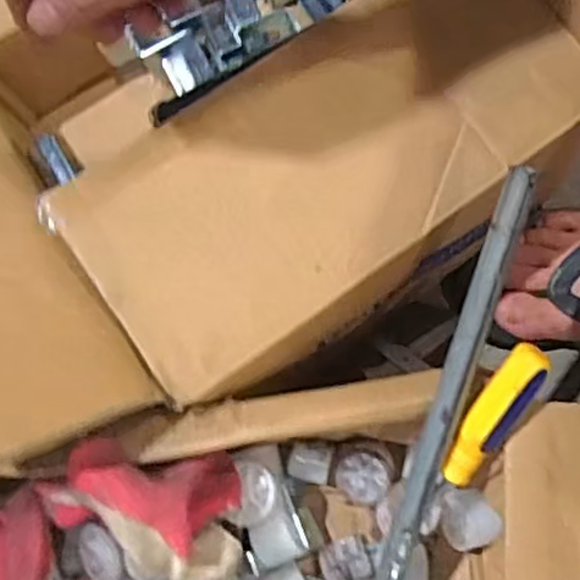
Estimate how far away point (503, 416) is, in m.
0.381
